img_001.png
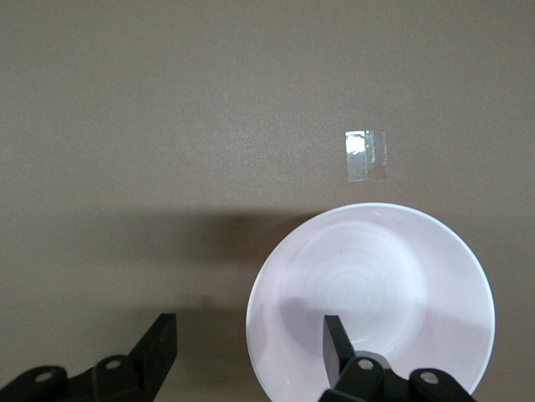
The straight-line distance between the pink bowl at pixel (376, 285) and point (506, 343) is 93 millimeters.
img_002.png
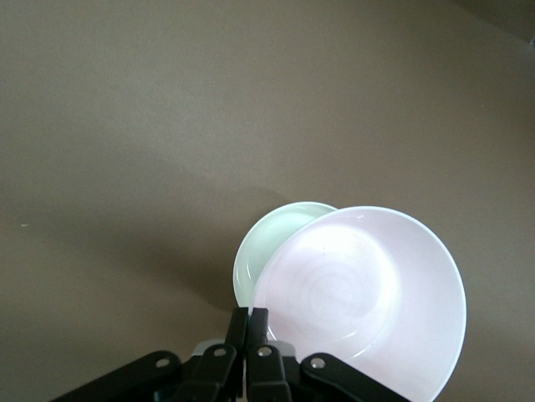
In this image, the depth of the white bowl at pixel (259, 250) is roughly 286 millimeters.
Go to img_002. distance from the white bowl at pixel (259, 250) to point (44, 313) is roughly 189 millimeters
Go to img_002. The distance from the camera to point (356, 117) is 304 millimeters.
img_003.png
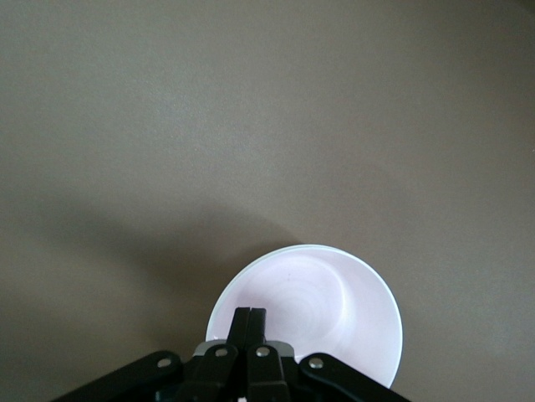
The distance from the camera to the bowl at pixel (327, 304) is 230 millimeters.
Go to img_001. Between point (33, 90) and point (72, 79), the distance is 23 millimeters.
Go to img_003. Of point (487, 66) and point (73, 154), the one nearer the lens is point (73, 154).
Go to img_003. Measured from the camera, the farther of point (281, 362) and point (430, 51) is point (430, 51).
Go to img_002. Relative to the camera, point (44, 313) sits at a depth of 271 millimeters.
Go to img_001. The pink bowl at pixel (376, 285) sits 193 millimeters from the camera.
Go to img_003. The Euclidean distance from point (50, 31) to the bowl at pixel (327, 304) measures 252 millimeters.
